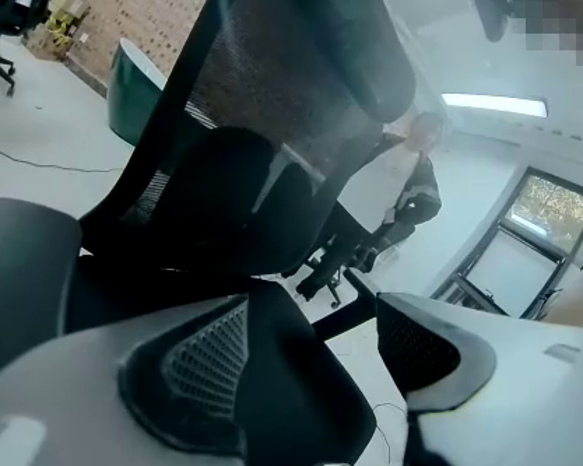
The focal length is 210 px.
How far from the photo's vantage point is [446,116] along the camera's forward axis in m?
2.317

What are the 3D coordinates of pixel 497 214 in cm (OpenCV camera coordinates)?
(239.4, -11.7, 181.9)

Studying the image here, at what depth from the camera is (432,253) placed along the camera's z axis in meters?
2.233

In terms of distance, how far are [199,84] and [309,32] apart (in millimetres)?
197

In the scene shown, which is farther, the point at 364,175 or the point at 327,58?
the point at 364,175

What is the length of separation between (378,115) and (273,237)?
366mm

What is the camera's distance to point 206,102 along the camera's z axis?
0.796 ft

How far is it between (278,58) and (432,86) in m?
2.904

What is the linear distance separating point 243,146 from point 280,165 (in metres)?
0.083

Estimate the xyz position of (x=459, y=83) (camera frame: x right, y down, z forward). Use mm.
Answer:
(1967, -1713, 1630)

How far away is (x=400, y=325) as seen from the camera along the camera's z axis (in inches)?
3.66

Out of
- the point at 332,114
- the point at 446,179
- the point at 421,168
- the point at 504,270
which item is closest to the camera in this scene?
the point at 332,114

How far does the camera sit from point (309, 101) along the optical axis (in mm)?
328

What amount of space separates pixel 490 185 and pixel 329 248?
222.0 centimetres

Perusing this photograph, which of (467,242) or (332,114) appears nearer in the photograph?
(332,114)

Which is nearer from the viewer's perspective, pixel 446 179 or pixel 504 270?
pixel 504 270

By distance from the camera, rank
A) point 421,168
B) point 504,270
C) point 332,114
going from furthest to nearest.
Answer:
point 504,270 > point 421,168 > point 332,114

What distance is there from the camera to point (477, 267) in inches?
77.90

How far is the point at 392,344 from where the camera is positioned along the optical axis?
3.99 inches

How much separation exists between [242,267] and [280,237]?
0.115 meters

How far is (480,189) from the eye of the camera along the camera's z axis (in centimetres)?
195.0

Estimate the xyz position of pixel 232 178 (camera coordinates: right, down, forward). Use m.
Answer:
(-0.096, -0.086, 0.330)

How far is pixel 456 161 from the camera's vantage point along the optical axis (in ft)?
7.556
